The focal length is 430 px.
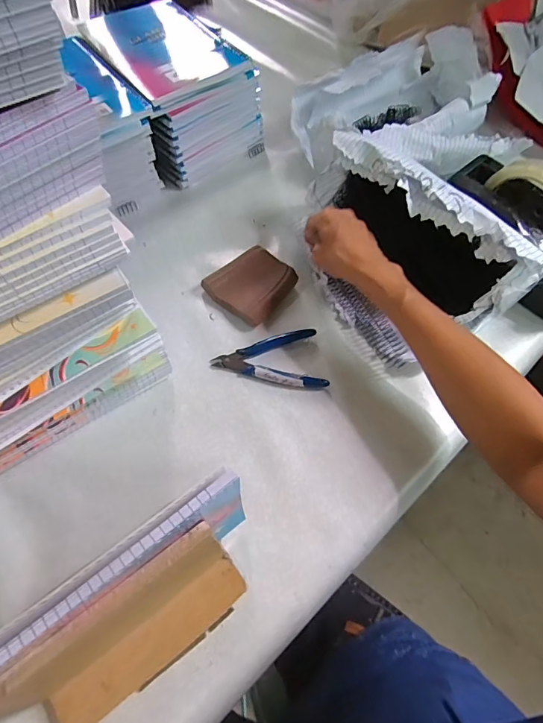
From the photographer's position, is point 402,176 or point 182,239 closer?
point 402,176

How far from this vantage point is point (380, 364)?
475 millimetres

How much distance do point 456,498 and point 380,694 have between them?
2.891 ft

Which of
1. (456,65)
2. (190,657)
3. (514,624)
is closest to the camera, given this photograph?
(190,657)

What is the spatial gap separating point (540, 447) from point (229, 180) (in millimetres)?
512

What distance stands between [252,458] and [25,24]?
13.63 inches

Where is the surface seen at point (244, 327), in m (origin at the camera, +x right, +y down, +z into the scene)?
(-0.031, -0.039, 0.492)

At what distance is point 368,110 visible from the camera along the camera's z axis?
0.654 meters

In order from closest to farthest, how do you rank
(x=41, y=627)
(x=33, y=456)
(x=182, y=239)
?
1. (x=41, y=627)
2. (x=33, y=456)
3. (x=182, y=239)

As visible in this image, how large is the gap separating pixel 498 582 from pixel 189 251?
3.784 feet

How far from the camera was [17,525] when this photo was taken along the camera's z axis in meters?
0.380

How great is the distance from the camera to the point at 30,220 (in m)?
0.251

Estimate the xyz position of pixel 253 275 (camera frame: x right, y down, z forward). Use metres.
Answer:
(-0.021, -0.103, 0.507)

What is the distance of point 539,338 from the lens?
20.04 inches

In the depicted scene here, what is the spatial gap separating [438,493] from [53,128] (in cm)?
125.3

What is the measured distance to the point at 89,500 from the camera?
398 millimetres

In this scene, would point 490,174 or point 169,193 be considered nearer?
point 490,174

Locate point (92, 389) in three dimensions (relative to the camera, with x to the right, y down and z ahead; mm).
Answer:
(-162, 25, 386)

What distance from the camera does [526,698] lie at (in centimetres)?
102.1

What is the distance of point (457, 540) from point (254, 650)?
40.15 inches

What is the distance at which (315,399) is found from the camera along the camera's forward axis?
1.489 feet

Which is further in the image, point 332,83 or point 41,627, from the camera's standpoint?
point 332,83

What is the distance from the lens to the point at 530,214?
48.5 centimetres
